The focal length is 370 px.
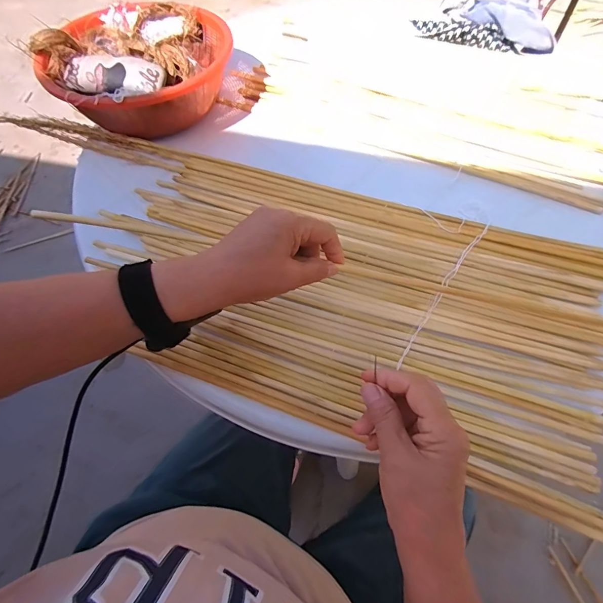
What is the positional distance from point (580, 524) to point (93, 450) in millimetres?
1039

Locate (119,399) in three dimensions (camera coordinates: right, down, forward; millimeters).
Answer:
(-511, 273, 1048)

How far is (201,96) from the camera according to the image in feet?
1.64

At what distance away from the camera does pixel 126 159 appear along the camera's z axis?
52.3 cm

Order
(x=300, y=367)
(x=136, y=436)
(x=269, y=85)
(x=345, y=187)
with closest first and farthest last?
(x=300, y=367) < (x=345, y=187) < (x=269, y=85) < (x=136, y=436)

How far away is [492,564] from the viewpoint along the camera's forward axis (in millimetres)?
815

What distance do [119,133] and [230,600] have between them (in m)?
0.55

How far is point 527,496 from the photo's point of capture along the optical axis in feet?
1.03

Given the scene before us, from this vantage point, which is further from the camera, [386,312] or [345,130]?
[345,130]

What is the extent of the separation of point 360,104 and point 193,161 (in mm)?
272

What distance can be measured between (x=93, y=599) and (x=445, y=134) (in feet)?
2.10

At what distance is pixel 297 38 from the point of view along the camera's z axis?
2.105 ft

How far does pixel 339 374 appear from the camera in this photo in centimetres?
37.4

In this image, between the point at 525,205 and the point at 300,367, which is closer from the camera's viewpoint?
the point at 300,367

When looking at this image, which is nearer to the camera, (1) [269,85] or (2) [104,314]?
(2) [104,314]

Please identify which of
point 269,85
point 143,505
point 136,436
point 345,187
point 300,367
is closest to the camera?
point 300,367

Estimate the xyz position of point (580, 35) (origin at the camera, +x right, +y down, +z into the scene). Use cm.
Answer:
(134.6, -128.1, 169.3)

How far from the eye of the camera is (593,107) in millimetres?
558

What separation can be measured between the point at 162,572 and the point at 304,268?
0.732 feet

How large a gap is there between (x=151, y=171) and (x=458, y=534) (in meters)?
0.54

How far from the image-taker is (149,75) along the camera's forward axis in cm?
45.5

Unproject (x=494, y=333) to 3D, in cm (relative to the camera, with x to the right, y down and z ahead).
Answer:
(20.8, 3.4, 39.1)

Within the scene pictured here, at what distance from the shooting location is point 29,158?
1499 millimetres
